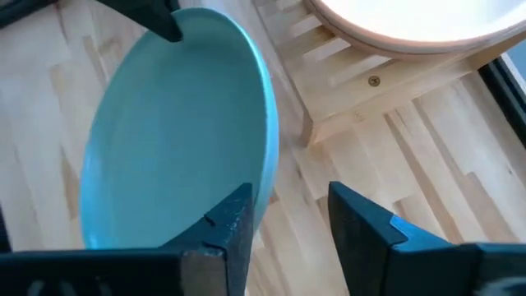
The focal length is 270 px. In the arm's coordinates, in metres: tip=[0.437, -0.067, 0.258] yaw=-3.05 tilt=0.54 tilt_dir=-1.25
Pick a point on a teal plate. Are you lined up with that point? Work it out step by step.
Teal plate: at (183, 141)
Where the gripper would land: (301, 192)
Gap right in the picture ≈ -0.077 m
Gap up in the picture ≈ 0.034 m
Picture right, in the arm's axes = (cos(yaw), sin(yaw)) = (cos(-3.05), sin(-3.05)) = (-0.996, -0.091)
Picture up, in the arm's axes = (-sin(yaw), cos(yaw)) = (0.091, -0.996)
Move = gap right · picture right + gap up · picture up = -0.077 · (-0.996, -0.091) + 0.034 · (0.091, -0.996) = (0.080, -0.027) m
Goal = tip + move = (0.437, -0.067) + (0.080, -0.027) = (0.517, -0.094) m
Distance to move = √(0.080² + (-0.027)²) = 0.084 m
Lined up (within 0.02 m)? 0.084 ≥ 0.02, so no
